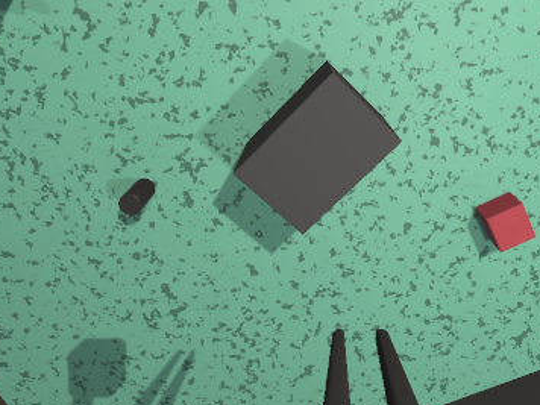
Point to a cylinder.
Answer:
[137,196]

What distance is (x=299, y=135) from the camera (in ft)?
1.174

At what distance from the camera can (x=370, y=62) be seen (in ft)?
1.387

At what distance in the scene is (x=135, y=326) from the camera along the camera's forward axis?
0.555m

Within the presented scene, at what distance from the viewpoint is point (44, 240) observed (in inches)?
20.46

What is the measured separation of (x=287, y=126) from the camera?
1.167 ft

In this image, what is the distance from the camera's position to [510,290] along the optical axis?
1.662 ft

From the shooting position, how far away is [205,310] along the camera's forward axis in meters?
0.541

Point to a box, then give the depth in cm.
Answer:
(316, 149), 36.1 cm

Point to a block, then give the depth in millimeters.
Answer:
[505,222], 440 millimeters

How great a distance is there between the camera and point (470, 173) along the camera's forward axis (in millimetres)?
458
